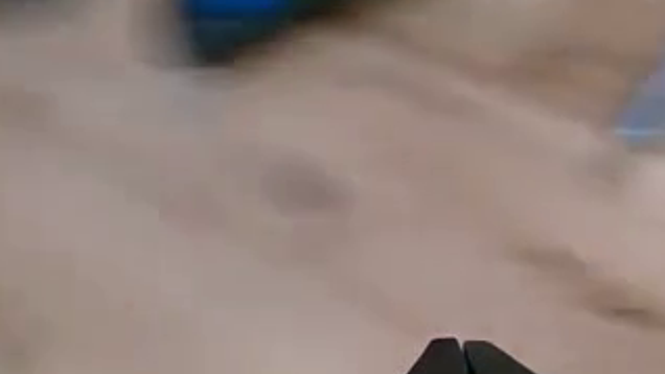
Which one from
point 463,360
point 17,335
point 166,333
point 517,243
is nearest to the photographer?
point 463,360

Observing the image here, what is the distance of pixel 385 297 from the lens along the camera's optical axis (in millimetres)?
264

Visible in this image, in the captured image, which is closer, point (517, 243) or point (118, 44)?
point (517, 243)

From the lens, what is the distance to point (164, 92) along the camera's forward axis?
13.37 inches

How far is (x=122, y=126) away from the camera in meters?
0.347

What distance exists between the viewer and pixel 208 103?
0.326m

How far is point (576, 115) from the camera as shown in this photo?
0.812 feet

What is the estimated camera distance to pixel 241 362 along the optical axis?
0.287 meters

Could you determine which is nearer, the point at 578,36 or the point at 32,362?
the point at 578,36

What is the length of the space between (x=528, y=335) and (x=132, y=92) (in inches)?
8.80

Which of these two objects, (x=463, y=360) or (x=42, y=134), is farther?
(x=42, y=134)

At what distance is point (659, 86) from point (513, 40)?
5.8 cm

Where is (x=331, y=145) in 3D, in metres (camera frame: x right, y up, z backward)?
(0.000, 0.017, -0.291)

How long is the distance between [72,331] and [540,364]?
0.724 ft

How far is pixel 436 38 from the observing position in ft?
0.922

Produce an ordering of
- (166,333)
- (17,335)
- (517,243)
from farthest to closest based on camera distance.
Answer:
(17,335)
(166,333)
(517,243)

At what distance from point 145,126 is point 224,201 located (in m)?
0.062

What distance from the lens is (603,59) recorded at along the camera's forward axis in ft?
0.815

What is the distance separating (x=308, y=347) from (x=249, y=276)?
4.2 centimetres

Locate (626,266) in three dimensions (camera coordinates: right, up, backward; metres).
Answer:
(0.103, -0.028, -0.227)

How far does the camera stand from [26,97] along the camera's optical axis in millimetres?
382

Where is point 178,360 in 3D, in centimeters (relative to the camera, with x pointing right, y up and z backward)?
(-6.6, -7.6, -30.1)

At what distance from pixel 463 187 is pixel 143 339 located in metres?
0.160
